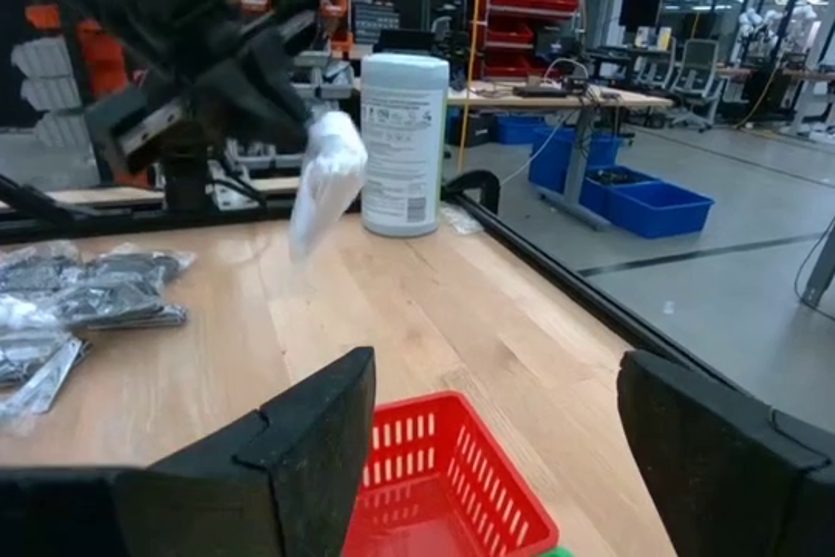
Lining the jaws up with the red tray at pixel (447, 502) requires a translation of 0.4 inches to the left and 6.8 inches down.
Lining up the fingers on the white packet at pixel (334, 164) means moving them 3.0 inches to the left and 0.7 inches up.
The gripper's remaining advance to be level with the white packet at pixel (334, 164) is 7.9 inches.
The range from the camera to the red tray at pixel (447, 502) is 11.8 inches.
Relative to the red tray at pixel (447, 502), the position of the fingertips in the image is higher.
